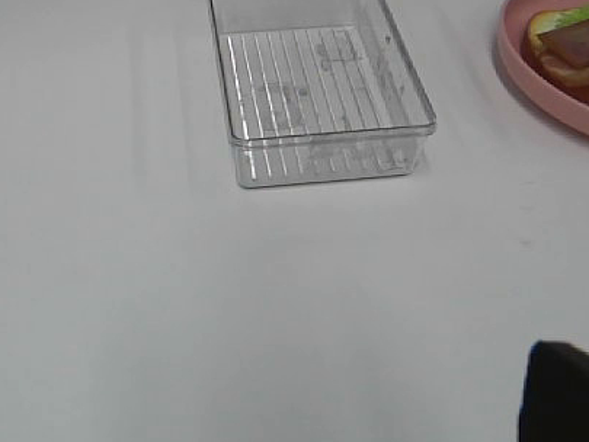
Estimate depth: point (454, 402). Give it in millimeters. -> Somewhere near 394 millimeters.
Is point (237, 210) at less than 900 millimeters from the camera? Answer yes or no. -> Yes.
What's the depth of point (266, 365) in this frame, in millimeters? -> Its depth is about 398 millimeters.
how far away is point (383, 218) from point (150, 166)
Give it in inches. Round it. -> I get 6 inches.
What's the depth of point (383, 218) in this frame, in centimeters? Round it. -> 47 centimeters from the camera.
